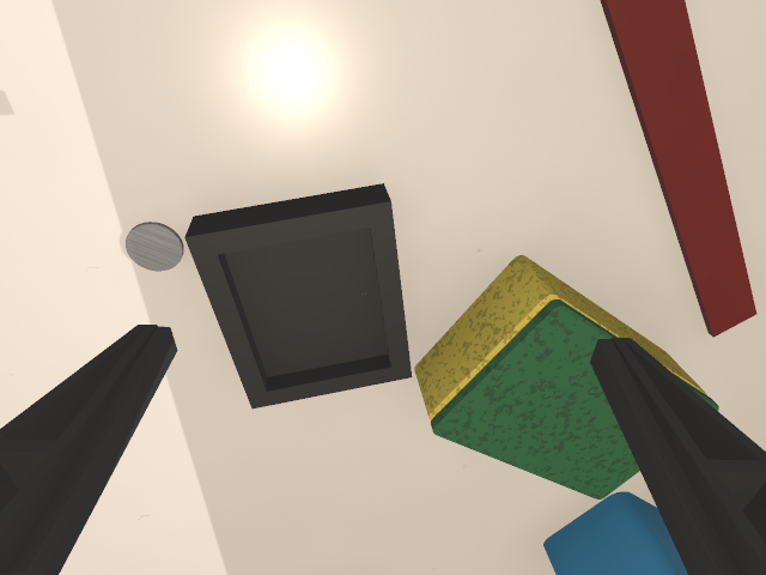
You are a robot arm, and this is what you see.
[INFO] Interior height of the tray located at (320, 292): 0.8 centimeters
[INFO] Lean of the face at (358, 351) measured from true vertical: 90°
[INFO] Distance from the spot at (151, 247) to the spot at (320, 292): 6.0 centimeters
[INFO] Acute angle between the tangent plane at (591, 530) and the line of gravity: 0°
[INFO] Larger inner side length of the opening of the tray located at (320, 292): 6.3 centimeters
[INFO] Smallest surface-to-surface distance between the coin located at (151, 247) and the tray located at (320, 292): 0.6 centimeters
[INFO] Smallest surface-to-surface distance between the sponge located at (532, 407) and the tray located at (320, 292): 0.8 centimeters
